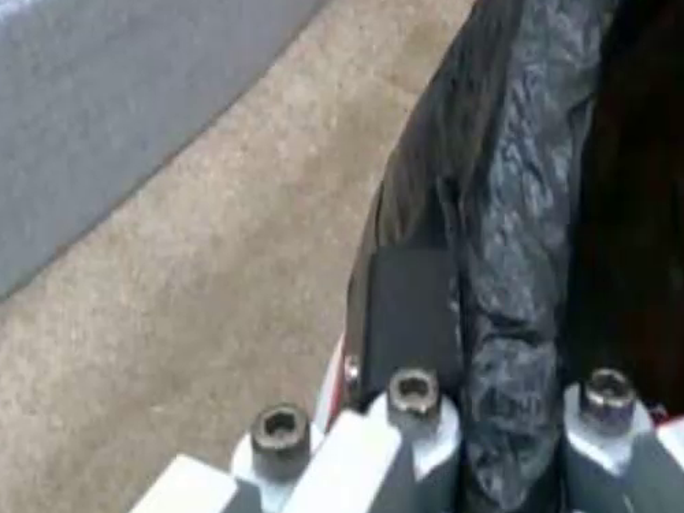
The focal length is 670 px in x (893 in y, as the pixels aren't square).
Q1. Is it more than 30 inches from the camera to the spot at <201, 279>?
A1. no

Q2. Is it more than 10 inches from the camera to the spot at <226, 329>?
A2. yes

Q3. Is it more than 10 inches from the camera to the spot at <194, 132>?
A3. yes

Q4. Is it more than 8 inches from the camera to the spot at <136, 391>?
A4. yes

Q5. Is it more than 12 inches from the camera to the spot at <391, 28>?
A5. yes

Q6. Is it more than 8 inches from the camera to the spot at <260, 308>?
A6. yes

